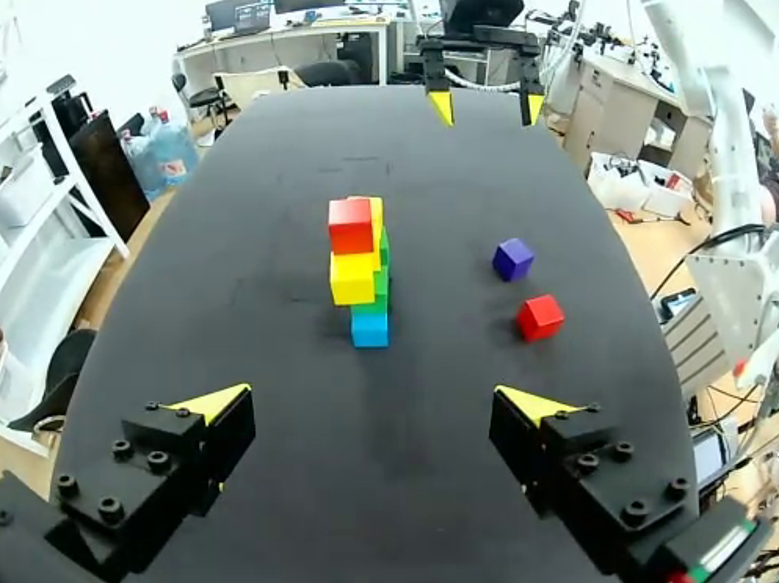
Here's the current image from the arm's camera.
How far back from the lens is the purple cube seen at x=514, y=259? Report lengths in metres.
0.313 metres

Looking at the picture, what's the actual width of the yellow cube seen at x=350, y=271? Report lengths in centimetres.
3.0 centimetres

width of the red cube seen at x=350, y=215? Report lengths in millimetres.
29 millimetres

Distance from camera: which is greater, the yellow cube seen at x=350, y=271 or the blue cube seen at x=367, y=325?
the blue cube

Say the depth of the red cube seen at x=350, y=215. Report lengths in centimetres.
22.9 centimetres

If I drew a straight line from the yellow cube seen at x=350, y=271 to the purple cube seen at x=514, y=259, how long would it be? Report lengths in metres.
0.180 metres

